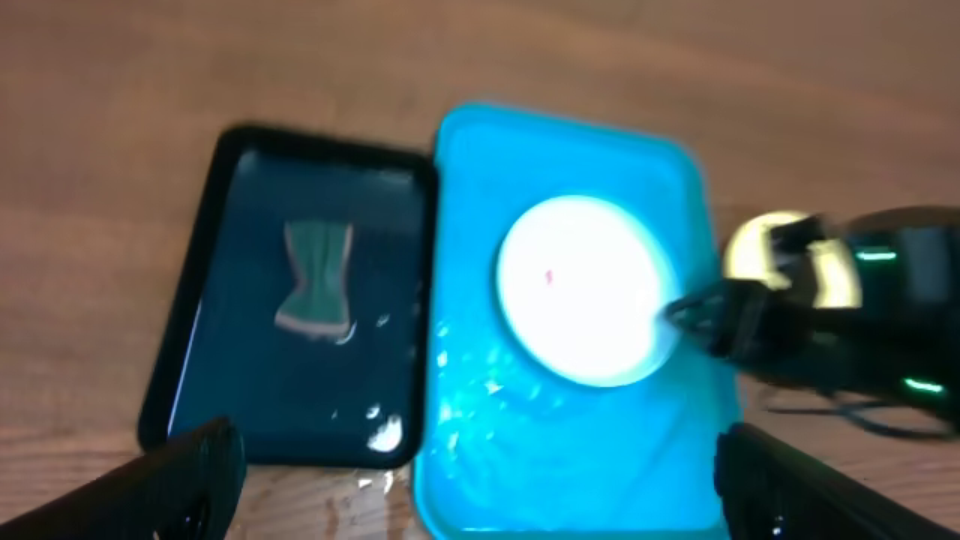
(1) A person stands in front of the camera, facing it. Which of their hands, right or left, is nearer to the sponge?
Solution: right
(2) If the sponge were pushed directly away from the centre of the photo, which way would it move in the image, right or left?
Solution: left
